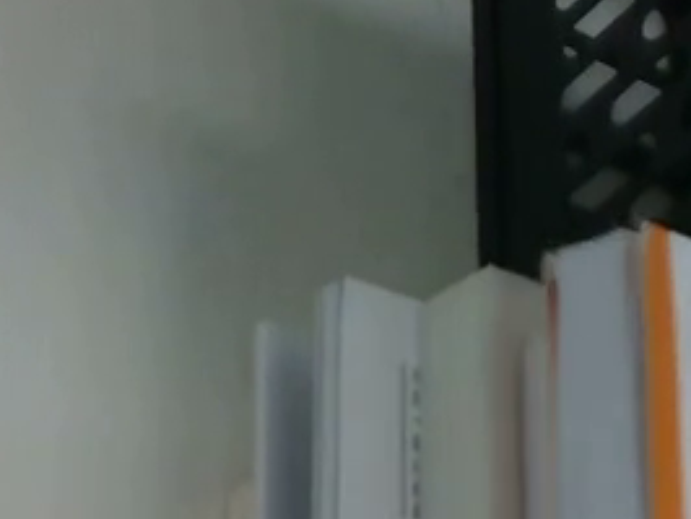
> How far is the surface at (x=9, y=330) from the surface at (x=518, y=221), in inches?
5.2 inches
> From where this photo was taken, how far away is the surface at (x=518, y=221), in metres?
0.373 metres
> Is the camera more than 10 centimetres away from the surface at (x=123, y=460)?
yes
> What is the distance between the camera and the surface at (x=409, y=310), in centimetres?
26.7 centimetres
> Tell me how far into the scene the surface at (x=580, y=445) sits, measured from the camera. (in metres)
0.228 metres
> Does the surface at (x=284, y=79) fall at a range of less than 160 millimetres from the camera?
no
